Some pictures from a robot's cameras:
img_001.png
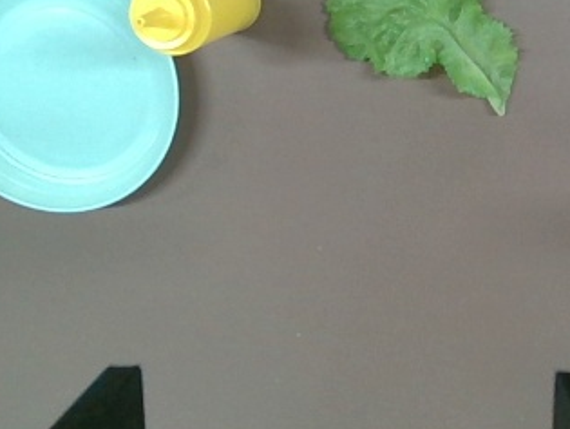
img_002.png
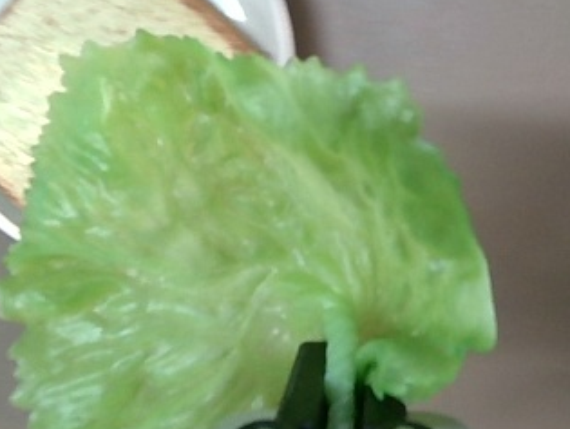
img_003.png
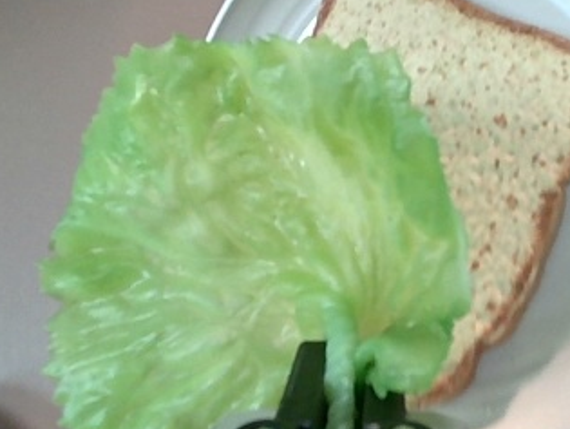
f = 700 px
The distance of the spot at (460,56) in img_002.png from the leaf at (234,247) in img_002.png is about 18.8 centimetres.
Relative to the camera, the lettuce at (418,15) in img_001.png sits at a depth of 50.6 centimetres.
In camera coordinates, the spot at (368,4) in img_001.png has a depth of 51.2 centimetres.
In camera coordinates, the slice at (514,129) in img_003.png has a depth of 21.5 centimetres.
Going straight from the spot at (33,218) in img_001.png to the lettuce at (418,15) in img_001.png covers 36.4 centimetres.
